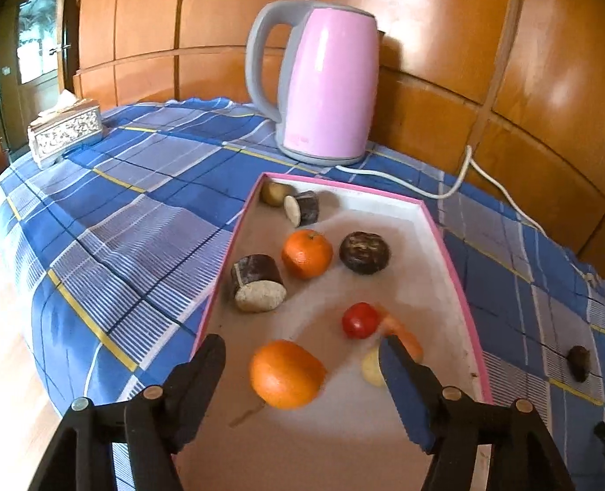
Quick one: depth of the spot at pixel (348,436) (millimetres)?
129 mm
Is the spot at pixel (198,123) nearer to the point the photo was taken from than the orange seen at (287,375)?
no
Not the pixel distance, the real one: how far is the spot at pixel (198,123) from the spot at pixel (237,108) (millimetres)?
116 mm
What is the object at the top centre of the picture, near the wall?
It is a pink electric kettle with a grey handle.
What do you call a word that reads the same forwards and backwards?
A palindrome
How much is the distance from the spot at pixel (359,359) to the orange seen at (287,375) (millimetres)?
71 mm
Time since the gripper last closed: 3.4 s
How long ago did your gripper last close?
3.4 seconds ago
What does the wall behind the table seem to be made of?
It seems to be made of polished brown wood panels.
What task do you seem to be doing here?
I seem to be reaching into a shallow tray to pick up one of the pieces of food.
